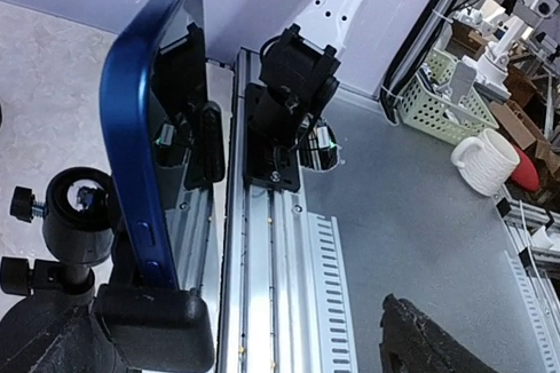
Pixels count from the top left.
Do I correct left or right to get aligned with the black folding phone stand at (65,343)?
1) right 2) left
2)
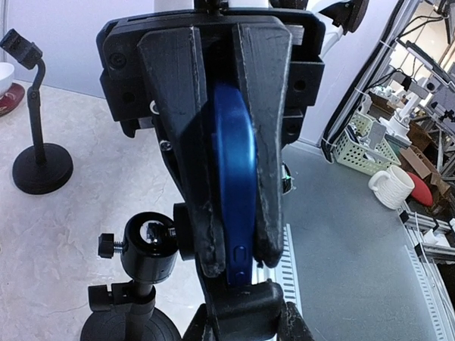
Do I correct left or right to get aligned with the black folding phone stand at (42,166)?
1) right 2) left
2)
